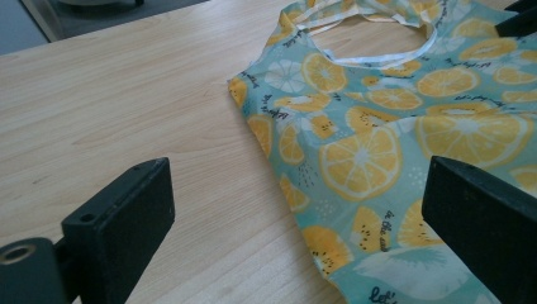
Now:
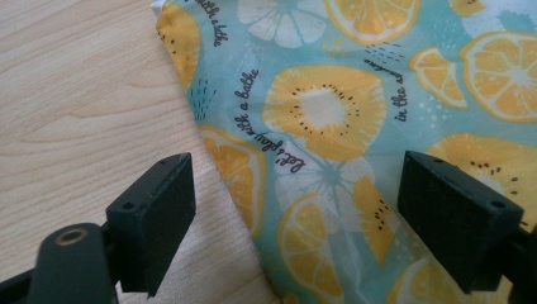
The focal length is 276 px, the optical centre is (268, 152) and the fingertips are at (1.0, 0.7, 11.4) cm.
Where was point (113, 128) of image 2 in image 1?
[195, 157]
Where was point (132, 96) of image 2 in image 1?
[204, 143]
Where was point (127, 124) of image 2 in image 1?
[202, 155]
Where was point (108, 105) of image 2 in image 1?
[192, 147]
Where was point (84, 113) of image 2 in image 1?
[178, 150]
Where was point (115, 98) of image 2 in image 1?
[195, 144]
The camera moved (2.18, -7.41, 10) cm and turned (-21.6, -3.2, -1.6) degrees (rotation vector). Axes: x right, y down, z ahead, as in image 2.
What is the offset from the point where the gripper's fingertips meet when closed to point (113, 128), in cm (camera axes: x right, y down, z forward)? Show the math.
Match in image 1: (195, 157)
Lens distortion: small
With the camera's turn undone = (195, 157) rotated by (21.6, 3.2, 1.6) degrees = (208, 47)
Shift in x = 208 − 113 = 95 px
Pixels from centre = 208 − 268 = -60 px
Depth = (focal length × move right − pixels from centre × move ahead) / shift = (276 × 2.18 − (-60) × 10) / 95 = (601.68 − (-600)) / 95 = 1201.68 / 95 = 12.6 cm
Right of the camera = (x − centre x) × depth / focal length = (113 − 268) × 12.6 / 276 = -7.1 cm
Down from the camera = (y − centre y) × depth / focal length = (128 − 152) × 12.6 / 276 = -1.1 cm
Offset = (right, down, depth) − fingertips = (-7.1, -1.1, 12.6) − (1.0, 0.7, 11.4) = (-8.1, -1.8, 1.2) cm
Between the fingers? no
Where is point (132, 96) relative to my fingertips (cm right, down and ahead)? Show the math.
Match in image 1: (204, 143)
Lens distortion: small
With the camera's turn undone = (204, 143) rotated by (21.6, 3.2, 1.6) degrees = (217, 31)
Shift in x = 217 − 132 = 85 px
Pixels from centre = 217 − 268 = -51 px
Depth = (focal length × move right − pixels from centre × move ahead) / shift = (276 × 2.18 − (-51) × 10) / 85 = (601.68 − (-510)) / 85 = 1111.68 / 85 = 13.1 cm
Right of the camera = (x − centre x) × depth / focal length = (132 − 268) × 13.1 / 276 = -6.5 cm
Down from the camera = (y − centre y) × depth / focal length = (96 − 152) × 13.1 / 276 = -2.7 cm
Offset = (right, down, depth) − fingertips = (-6.5, -2.7, 13.1) − (1.0, 0.7, 11.4) = (-7.5, -3.4, 1.7) cm
Between the fingers? no
